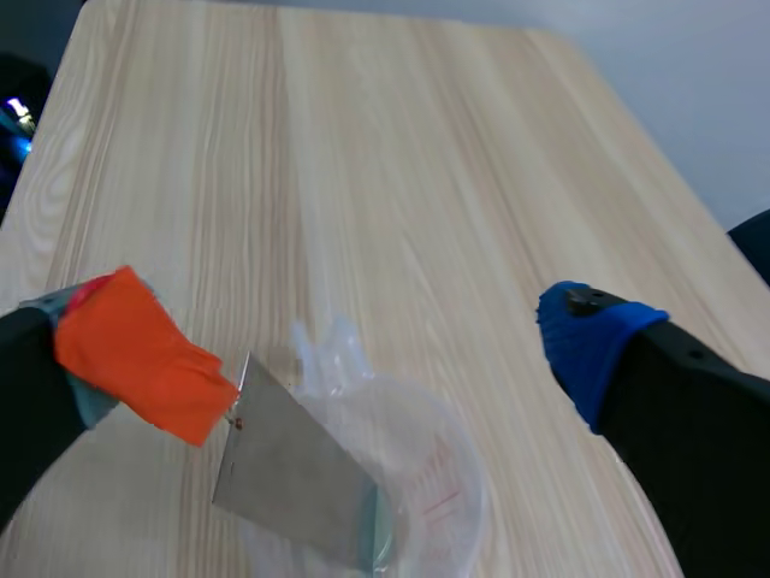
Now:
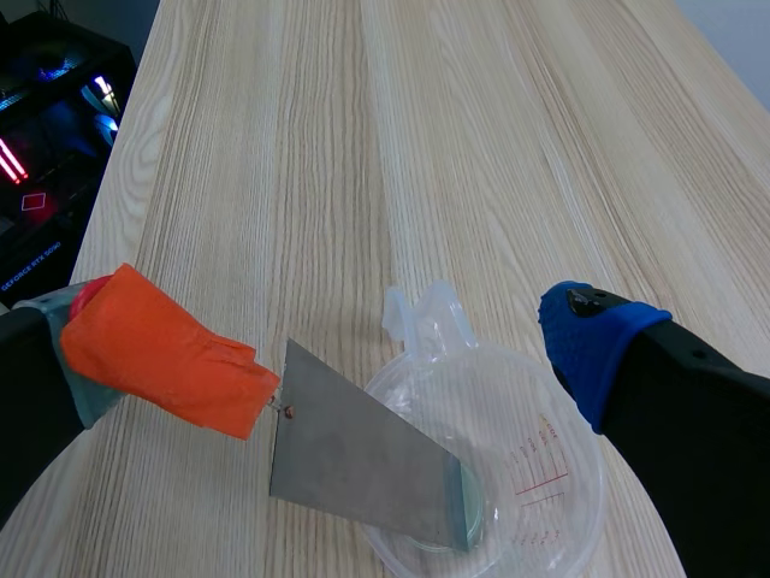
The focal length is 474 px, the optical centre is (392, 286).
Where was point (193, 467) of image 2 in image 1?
[101, 510]
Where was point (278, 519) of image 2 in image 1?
[191, 556]
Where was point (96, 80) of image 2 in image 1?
[10, 102]
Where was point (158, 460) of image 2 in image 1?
[63, 506]
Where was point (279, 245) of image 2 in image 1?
[195, 278]
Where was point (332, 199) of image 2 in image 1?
[250, 230]
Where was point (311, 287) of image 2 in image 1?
[227, 319]
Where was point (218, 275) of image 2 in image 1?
hidden
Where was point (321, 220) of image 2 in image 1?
[239, 252]
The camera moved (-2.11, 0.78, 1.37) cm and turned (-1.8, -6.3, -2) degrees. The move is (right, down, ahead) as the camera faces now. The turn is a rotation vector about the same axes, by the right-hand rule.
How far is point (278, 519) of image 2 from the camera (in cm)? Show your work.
Match in image 1: (191, 556)
Lens distortion: small
Corrected for the turn = (191, 556) rotated by (1.8, 6.3, 2) degrees = (244, 521)
Parallax in x = 244 - 278 = -34 px
Pixels from centre = 244 - 392 = -148 px
Depth = (focal length * move right - pixels from centre * move ahead) / parallax = (474 * (-2.11) - (-148) * 1.37) / (-34) = (-1000.14 - (-202.76)) / (-34) = -797.38 / (-34) = 23.5 cm
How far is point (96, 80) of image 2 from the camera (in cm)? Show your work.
Match in image 1: (10, 102)
Lens distortion: small
Corrected for the turn = (10, 102) rotated by (1.8, 6.3, 2) degrees = (91, 88)
Parallax in y = 88 - 80 = 8 px, too small to triangulate
Depth: about 84.3 cm
